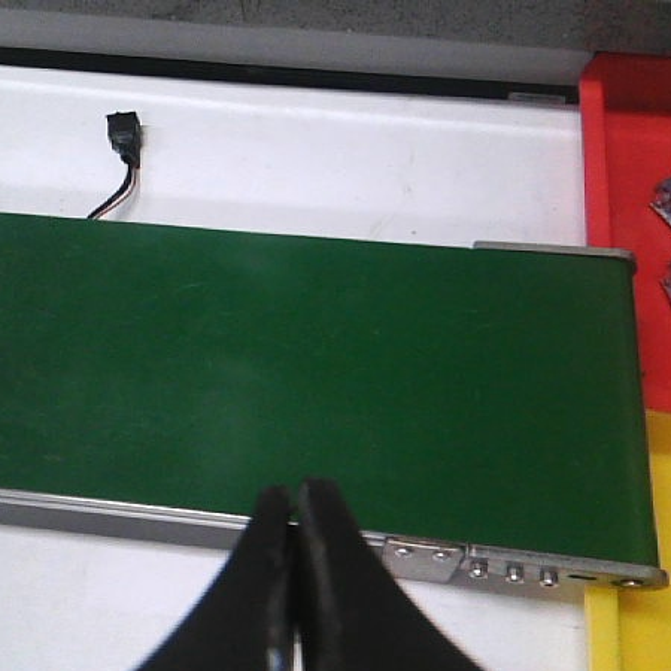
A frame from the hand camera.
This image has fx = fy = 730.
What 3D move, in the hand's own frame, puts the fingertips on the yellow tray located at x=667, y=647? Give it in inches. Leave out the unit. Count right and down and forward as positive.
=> [6.6, 7.1, 6.8]
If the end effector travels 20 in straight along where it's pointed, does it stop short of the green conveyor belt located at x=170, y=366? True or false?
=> false
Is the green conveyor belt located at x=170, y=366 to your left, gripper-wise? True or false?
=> true
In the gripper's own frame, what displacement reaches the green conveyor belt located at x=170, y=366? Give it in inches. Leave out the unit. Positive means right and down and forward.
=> [-2.5, 2.5, 8.9]
